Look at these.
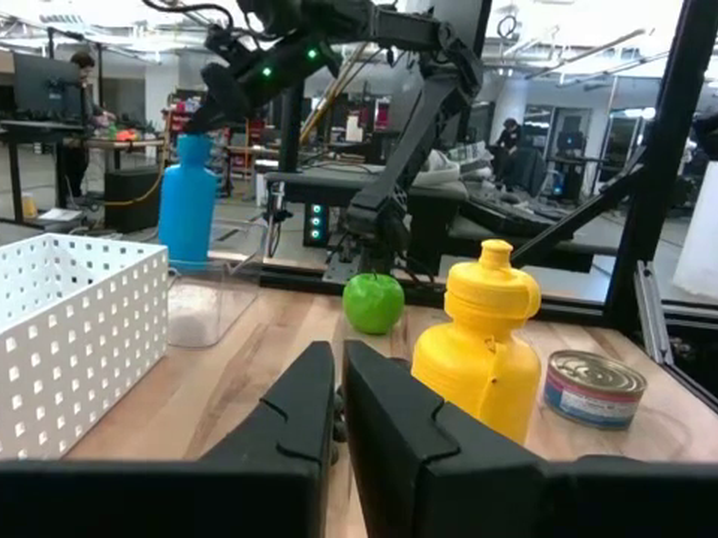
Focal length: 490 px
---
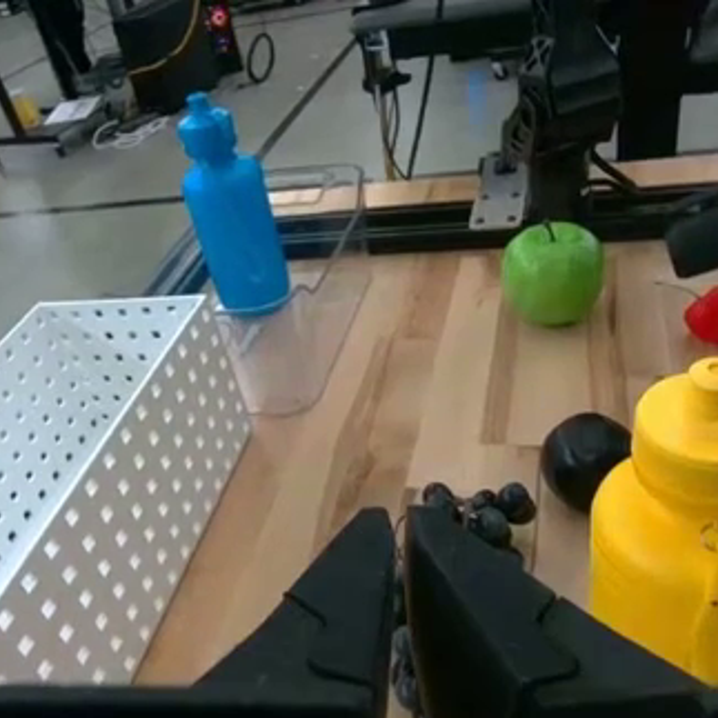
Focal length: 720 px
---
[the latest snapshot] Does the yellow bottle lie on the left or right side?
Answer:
right
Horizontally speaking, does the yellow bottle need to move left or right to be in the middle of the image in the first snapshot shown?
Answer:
left
